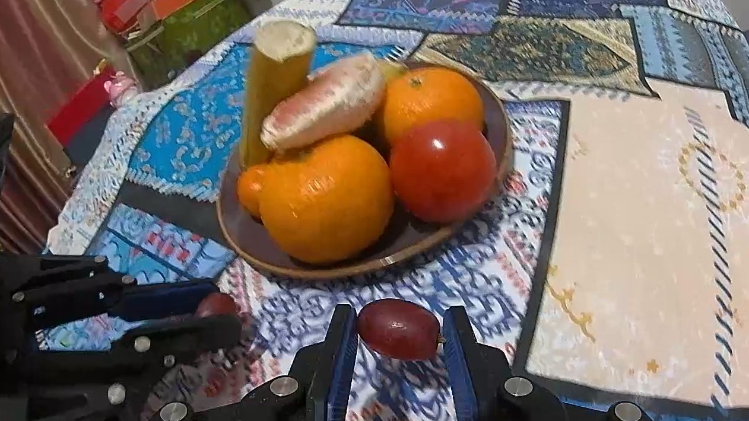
Depth comparison between the red tomato seen at x=441, y=162 and the red grape seen at x=392, y=328: which is farther? Answer: The red tomato
Please work out how wide the red tomato seen at x=441, y=162 is. Answer: 4.8 centimeters
Let's figure out how wide the red grape seen at x=392, y=328 is. Answer: 1.9 centimeters
How long is the red grape seen at x=392, y=328 from one end to the other? Answer: 2.7 centimeters
I want to know how far the brown plate seen at x=408, y=236 is from the camera. Answer: 17.9 centimeters
